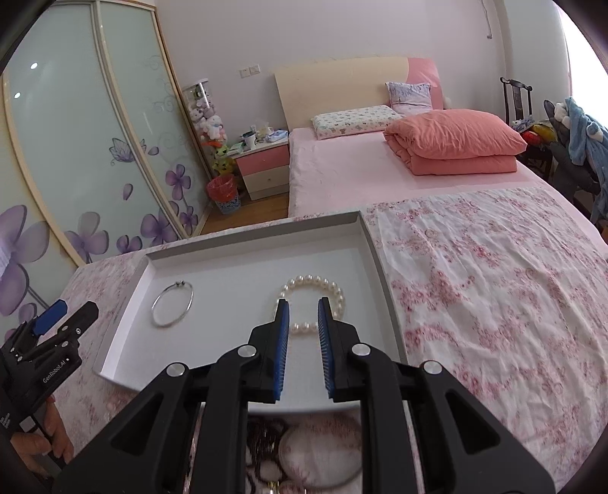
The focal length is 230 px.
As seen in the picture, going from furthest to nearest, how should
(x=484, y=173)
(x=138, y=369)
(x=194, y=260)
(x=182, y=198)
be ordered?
(x=182, y=198) > (x=484, y=173) > (x=194, y=260) > (x=138, y=369)

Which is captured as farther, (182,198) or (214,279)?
(182,198)

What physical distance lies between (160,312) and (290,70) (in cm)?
201.0

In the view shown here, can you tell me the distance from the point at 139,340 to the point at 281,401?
0.661ft

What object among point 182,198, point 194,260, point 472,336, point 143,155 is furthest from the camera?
point 182,198

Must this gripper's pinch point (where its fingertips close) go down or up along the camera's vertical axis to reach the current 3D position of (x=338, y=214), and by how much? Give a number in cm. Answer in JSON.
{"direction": "up", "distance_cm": 7.5}

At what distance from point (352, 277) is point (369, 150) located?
1210mm

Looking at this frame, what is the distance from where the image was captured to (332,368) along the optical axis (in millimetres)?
72

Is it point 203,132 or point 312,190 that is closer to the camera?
point 312,190

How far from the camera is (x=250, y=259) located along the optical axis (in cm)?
29.2

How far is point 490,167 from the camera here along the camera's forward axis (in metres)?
0.808

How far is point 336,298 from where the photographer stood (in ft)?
0.708

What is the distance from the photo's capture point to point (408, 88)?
148.7 centimetres

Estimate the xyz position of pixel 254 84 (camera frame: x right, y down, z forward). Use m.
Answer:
(-0.425, -1.398, 1.641)

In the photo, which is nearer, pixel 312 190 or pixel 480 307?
pixel 480 307

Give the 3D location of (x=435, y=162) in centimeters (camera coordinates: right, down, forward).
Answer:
(58.5, -37.3, 87.4)

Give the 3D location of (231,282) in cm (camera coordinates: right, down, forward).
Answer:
(-8.7, 4.4, 27.0)

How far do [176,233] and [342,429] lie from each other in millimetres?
1732

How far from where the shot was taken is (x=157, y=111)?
132.7cm

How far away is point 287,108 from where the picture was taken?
68.35 inches

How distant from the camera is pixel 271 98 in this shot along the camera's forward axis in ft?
5.708

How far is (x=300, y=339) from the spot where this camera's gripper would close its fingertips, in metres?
0.083

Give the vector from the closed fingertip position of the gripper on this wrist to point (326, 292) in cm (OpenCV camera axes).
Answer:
(2.2, 0.8, 10.0)

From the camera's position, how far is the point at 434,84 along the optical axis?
4.886 feet

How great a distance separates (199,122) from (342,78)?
4.157 ft

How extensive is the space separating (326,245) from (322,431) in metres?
0.202

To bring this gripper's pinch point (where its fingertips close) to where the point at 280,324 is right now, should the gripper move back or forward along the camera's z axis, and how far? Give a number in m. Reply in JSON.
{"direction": "back", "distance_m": 0.031}
